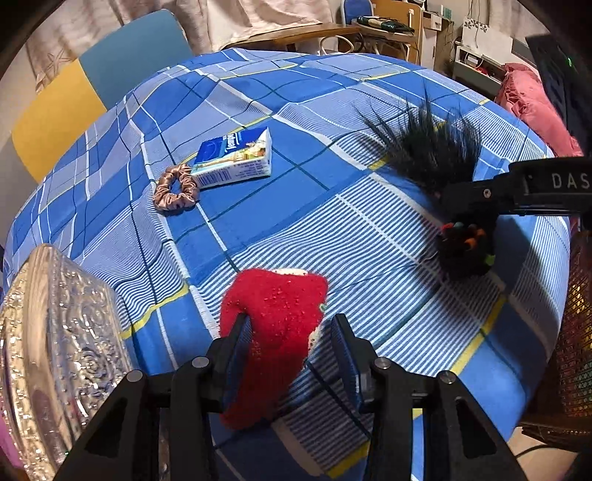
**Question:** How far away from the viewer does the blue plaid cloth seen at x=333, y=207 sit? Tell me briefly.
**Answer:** 0.17 metres from the camera.

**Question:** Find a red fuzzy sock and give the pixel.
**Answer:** x=274, y=322

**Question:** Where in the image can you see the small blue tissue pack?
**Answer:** x=235, y=159

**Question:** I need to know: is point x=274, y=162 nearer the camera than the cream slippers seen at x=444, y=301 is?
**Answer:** I can't see the cream slippers here.

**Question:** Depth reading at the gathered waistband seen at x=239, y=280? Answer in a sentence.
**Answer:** I'd need a view that shows the gathered waistband, and this one doesn't.

